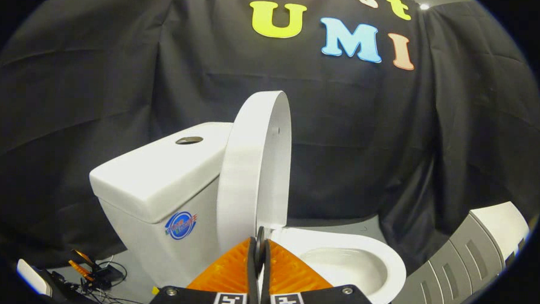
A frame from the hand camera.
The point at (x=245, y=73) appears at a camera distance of 936 mm.
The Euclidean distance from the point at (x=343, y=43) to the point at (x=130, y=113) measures 1223 mm.
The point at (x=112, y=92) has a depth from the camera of 617 mm.
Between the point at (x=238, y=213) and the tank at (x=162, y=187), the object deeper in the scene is the tank at (x=162, y=187).
